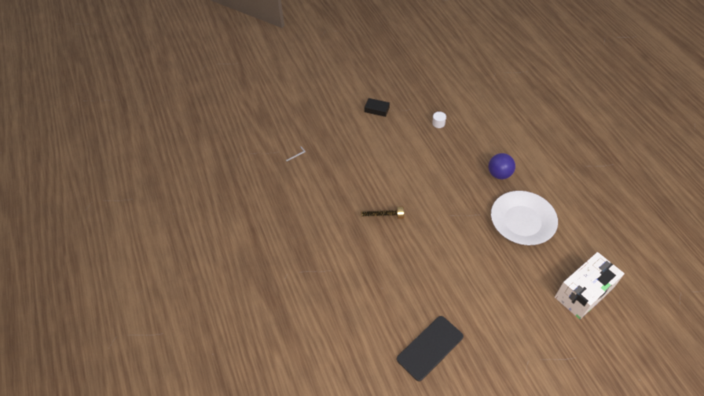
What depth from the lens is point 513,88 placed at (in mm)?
1658

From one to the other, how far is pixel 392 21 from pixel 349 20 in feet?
0.464

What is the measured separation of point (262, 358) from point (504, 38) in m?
1.228

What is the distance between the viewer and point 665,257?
4.319 feet

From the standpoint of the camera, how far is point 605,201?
1.413m

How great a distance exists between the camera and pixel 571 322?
4.029 ft

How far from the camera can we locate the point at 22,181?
1496 mm

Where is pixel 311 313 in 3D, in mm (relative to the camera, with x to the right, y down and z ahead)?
(-89, 255, 1255)

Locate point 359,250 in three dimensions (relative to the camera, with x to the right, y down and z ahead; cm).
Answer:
(1.8, 12.4, 134.8)

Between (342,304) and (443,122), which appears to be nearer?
(342,304)

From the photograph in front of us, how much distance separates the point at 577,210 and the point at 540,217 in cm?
10.0

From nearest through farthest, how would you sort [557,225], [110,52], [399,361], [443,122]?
[399,361] < [557,225] < [443,122] < [110,52]

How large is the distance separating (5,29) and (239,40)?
0.787 meters

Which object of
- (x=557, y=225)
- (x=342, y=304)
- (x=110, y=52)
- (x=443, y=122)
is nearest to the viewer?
(x=342, y=304)

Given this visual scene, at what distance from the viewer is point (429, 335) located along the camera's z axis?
1.210 metres

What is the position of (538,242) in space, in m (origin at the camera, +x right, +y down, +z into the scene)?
(0.435, 0.103, 1.327)

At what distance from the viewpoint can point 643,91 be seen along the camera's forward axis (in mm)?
1637

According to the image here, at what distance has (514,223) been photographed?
1.377 m

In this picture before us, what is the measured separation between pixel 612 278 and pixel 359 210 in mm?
590

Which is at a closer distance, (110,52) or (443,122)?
(443,122)

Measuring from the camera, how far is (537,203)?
1.399 m

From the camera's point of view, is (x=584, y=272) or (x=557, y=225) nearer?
(x=584, y=272)

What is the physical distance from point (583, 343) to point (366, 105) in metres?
0.825
